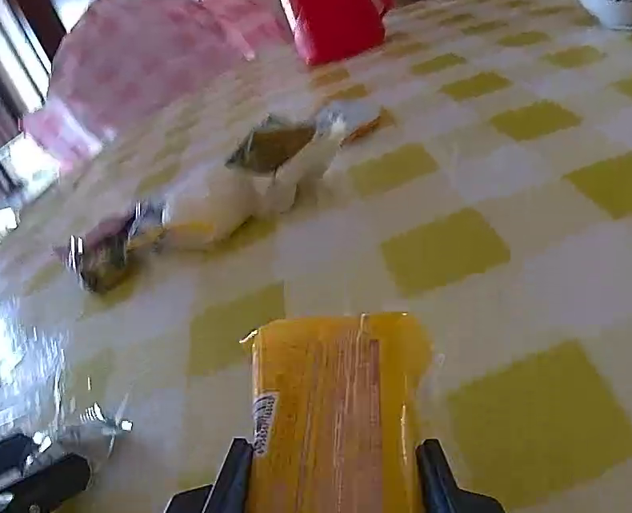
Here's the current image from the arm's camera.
Query: How far is the surface at [61, 351] from me, looking through this camera? Measure in inches.
Result: 12.3 inches
Query: Can you tell if the surface at [10, 443] is closer to the camera than the surface at [422, 177]? (Y/N)
Result: Y
Query: What's the depth of the surface at [206, 267] in this frame? Measure in inches.
Result: 12.5 inches
Query: Quick one: the surface at [621, 234] or the surface at [504, 481], which is farther out from the camera?
Result: the surface at [621, 234]
Query: Camera distance of the surface at [102, 459]? Measure in inches.
Result: 8.1 inches
